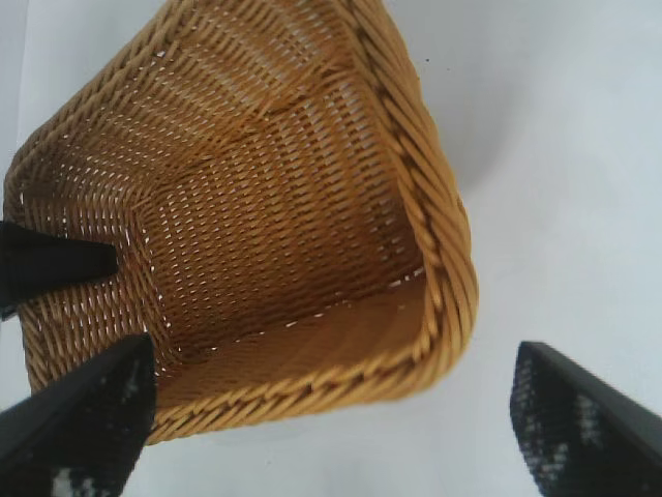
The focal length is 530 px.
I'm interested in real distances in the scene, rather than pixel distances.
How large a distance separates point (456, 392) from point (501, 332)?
4.4cm

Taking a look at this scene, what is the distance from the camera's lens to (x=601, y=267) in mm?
264

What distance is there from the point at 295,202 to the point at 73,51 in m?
0.346

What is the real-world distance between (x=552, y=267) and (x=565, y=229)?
0.067 feet

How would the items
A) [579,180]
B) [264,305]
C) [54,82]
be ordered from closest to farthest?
[579,180], [264,305], [54,82]

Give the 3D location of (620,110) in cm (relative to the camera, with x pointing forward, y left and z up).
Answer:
(26.2, -13.8, 6.2)

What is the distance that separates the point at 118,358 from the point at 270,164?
26.1 centimetres

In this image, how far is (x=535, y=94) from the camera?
0.931 ft

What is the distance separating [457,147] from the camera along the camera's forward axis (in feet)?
1.005

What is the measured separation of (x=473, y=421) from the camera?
0.295m

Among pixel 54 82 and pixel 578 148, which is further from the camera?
pixel 54 82

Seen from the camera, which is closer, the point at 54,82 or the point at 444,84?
the point at 444,84

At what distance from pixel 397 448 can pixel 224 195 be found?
20.2 cm

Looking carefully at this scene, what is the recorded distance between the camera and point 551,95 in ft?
0.916

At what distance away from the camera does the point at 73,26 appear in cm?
53.9

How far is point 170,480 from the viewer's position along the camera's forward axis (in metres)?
0.437

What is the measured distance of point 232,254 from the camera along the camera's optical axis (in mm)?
376

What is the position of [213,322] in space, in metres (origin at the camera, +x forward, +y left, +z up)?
(0.385, 0.087, -0.060)

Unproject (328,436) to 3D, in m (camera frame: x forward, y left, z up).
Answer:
(0.351, 0.004, -0.129)

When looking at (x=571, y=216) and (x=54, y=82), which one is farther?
(x=54, y=82)

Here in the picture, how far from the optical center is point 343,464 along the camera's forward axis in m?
0.344

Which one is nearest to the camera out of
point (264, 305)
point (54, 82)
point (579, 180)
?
point (579, 180)

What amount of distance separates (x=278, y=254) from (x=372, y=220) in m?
0.074
